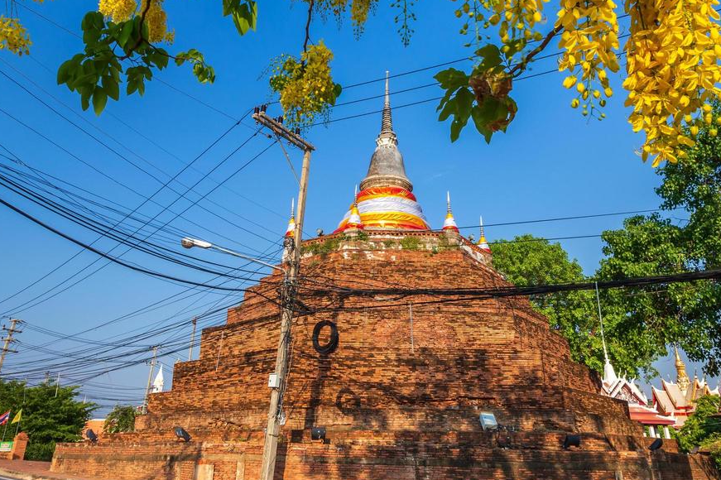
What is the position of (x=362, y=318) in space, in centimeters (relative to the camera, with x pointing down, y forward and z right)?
(255, 1891, 8)

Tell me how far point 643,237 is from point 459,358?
283 inches

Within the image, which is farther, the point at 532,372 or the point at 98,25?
the point at 532,372

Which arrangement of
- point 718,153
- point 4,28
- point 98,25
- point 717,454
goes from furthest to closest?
point 717,454 > point 718,153 > point 4,28 > point 98,25

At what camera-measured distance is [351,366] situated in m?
18.1

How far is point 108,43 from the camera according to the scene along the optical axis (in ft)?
7.64

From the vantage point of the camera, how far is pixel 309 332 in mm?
19134

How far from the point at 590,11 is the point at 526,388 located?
16264 millimetres

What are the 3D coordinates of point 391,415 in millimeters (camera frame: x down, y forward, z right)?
(4932, 16440, 895)

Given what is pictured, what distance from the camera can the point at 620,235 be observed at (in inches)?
761

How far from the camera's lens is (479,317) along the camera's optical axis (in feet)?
60.8

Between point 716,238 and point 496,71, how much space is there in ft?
53.2

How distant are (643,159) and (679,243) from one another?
17.8 metres

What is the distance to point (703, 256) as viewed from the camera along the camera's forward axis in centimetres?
1653

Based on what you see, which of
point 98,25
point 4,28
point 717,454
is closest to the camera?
point 98,25

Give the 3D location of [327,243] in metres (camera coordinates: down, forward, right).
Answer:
(0.11, 22.25, -1.30)

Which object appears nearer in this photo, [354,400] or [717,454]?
[354,400]

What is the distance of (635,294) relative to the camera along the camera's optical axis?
18.1 metres

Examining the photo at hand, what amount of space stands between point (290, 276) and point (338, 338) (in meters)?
4.21

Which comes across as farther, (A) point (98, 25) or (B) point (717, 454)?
(B) point (717, 454)

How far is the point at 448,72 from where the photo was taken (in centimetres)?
230

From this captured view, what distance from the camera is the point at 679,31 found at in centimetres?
195

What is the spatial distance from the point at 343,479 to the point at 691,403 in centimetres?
2830
